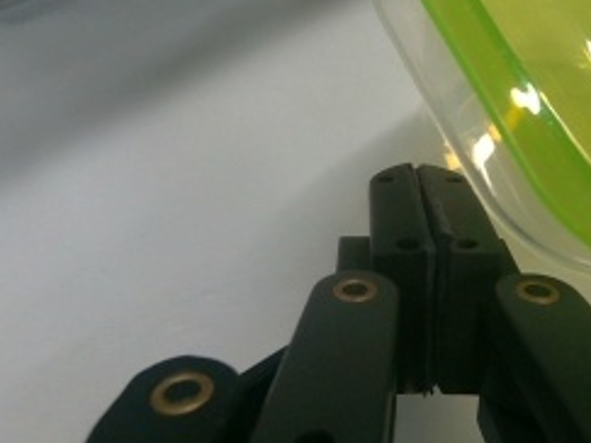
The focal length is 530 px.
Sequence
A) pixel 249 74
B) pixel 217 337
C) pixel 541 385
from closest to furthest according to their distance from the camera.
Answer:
pixel 541 385
pixel 217 337
pixel 249 74

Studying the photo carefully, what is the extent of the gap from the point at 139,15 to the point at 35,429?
0.329 ft

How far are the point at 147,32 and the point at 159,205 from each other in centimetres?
4.9

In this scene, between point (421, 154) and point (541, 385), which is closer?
point (541, 385)

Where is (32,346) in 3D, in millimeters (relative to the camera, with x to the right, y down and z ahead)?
(-50, 25, 112)

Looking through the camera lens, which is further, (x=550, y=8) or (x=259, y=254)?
(x=550, y=8)

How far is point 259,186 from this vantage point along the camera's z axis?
0.410 ft

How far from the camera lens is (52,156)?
129 mm

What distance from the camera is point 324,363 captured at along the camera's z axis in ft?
0.205

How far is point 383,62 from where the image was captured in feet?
0.450

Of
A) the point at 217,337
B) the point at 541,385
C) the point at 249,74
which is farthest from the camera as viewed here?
the point at 249,74

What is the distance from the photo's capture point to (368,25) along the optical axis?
0.469 ft

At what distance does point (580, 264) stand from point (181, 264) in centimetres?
8.5

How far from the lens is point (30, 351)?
0.111 m

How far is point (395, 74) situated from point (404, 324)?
0.075m

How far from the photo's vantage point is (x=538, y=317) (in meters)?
0.066

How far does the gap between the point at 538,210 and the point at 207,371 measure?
0.081m

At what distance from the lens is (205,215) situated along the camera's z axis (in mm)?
122

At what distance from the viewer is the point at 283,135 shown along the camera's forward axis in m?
0.130

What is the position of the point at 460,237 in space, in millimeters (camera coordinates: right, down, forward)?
(27, 3, 82)

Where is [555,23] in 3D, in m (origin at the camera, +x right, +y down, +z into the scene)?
(0.074, -0.057, 0.141)

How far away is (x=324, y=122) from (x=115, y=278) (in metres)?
0.059

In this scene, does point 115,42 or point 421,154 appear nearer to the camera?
point 421,154
